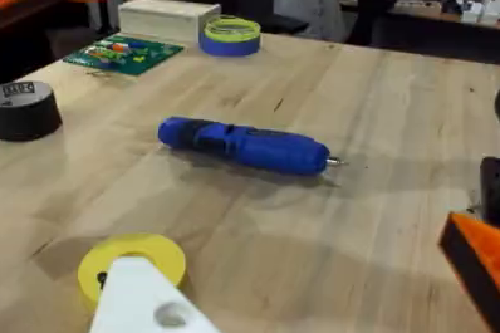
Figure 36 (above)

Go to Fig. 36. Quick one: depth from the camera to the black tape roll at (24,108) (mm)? approximately 572 mm
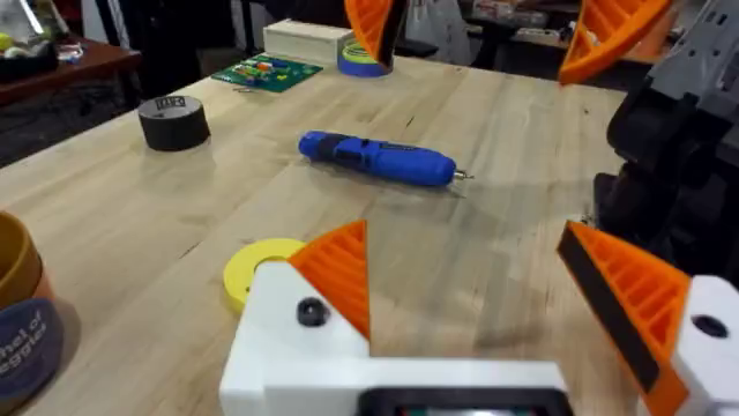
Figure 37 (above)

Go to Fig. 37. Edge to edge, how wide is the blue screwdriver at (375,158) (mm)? approximately 45 mm
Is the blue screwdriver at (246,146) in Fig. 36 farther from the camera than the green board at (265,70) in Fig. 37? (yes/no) no
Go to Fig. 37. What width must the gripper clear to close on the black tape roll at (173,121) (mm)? approximately 85 mm
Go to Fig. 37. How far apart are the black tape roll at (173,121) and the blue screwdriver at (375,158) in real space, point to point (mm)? approximately 283 mm
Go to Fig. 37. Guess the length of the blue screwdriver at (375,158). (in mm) approximately 225 mm
